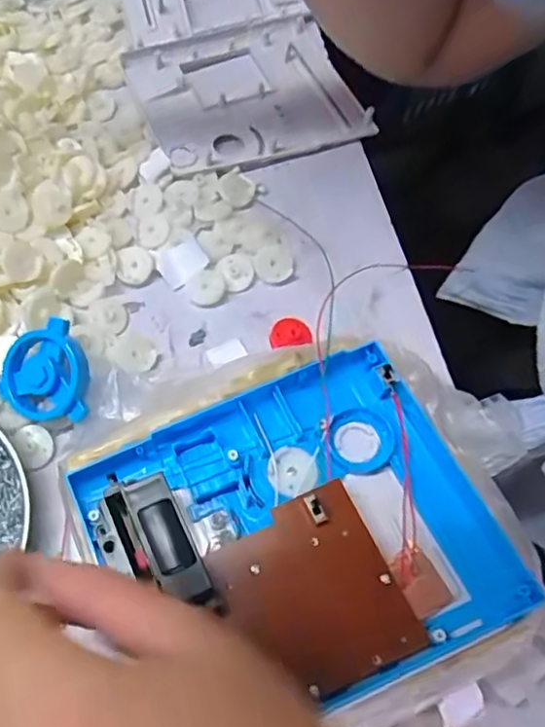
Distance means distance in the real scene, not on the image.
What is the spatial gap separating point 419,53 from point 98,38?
244mm

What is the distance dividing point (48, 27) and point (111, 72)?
6.6 cm

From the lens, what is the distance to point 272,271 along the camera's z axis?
1.205 ft

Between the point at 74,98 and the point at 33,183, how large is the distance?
0.10 meters

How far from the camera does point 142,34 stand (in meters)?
0.45

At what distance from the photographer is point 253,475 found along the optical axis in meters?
0.28

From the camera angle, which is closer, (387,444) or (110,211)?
(387,444)

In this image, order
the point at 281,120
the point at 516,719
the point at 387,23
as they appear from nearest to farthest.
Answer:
1. the point at 516,719
2. the point at 387,23
3. the point at 281,120

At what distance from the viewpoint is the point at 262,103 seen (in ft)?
1.42

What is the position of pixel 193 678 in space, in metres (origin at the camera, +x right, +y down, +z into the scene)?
(-0.020, 0.078, 0.143)

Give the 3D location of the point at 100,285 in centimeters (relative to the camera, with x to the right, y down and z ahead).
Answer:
(-10.5, -4.6, 34.8)

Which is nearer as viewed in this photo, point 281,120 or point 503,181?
point 281,120

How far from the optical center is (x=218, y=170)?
0.40 metres

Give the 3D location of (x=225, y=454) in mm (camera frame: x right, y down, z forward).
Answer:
(-25, 44, 285)

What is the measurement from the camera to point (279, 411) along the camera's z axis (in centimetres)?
29.8

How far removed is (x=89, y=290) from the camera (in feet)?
1.15

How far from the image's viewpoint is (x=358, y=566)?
262mm

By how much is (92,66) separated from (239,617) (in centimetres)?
39.5

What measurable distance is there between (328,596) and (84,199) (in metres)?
0.27

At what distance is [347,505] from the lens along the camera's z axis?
270 millimetres

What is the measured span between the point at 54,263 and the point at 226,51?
0.22 m

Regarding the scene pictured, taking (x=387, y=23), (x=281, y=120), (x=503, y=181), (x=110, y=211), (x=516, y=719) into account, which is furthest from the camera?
(x=503, y=181)
